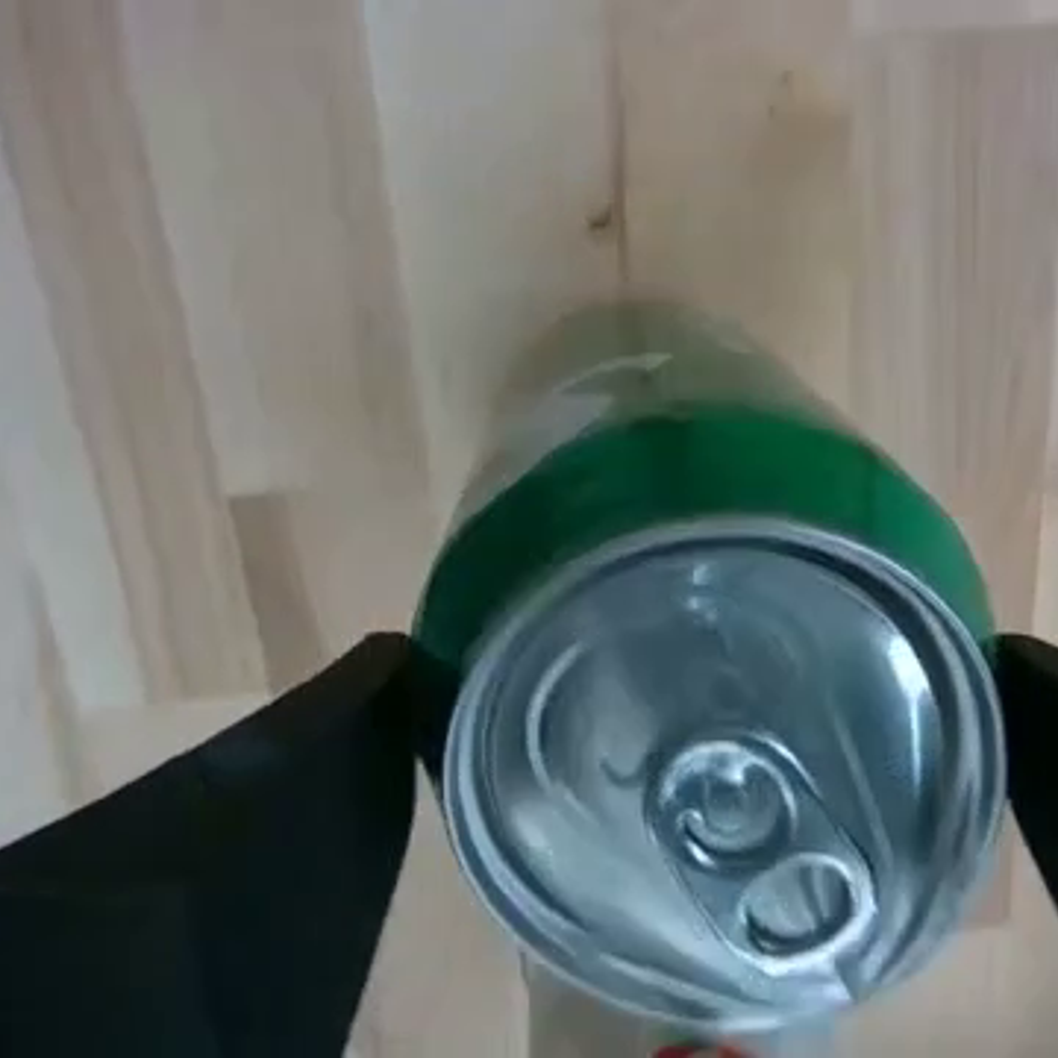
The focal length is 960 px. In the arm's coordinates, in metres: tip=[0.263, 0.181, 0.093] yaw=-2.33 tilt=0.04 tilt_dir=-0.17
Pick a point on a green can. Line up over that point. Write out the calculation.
Green can: pixel (706, 559)
Going straight down, the gripper lands at: (732, 681)
Offset right in the picture ≈ -0.004 m
Offset up in the picture ≈ 0.021 m
Picture right, in the arm's axes = (cos(yaw), sin(yaw)) = (cos(-2.33), sin(-2.33)) = (-0.688, -0.725)
Picture up, in the arm's axes = (-sin(yaw), cos(yaw)) = (0.725, -0.688)
Move = offset right × picture right + offset up × picture up = -0.004 × (-0.688, -0.725) + 0.021 × (0.725, -0.688) = (0.018, -0.012) m
New position = tip + move = (0.263, 0.181) + (0.018, -0.012) = (0.281, 0.169) m
Distance to move = √(0.018² + (-0.012)²) = 0.022 m
Already lined up (within 0.02 m)? 0.022 ≥ 0.02, so no
